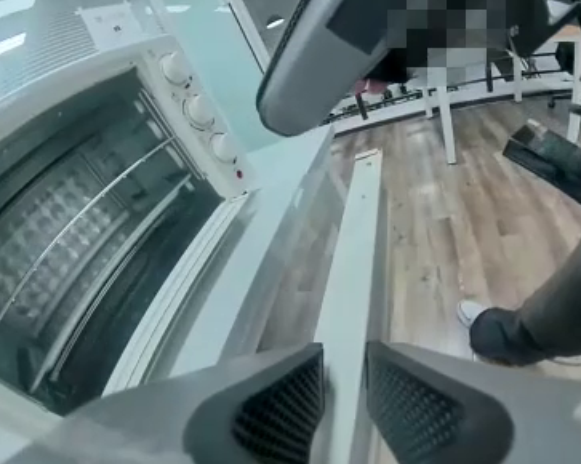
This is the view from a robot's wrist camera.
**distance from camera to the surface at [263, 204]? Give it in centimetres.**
36.6 cm.

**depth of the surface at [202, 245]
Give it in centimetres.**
30.1 cm.

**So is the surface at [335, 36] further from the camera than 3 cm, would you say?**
Yes.

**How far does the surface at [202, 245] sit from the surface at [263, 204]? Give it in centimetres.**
11.1 cm.

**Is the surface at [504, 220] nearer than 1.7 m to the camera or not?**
Yes.

